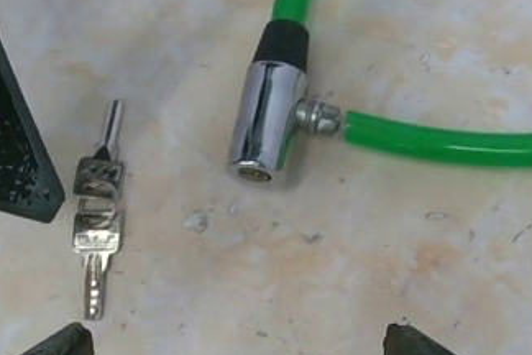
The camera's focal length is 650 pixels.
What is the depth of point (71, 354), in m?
0.129
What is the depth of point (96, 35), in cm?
26.2
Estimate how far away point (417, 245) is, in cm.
21.9
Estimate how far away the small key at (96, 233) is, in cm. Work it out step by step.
Actual size ≈ 7.0 cm
Opposite edges: (94, 319), (100, 140)
Apparent size = sqrt((100 - 94)^2 + (319 - 140)^2) = 179 px
Distance = focal length * actual size / apparent size = 650 * 7.0 / 179 = 25.4 cm
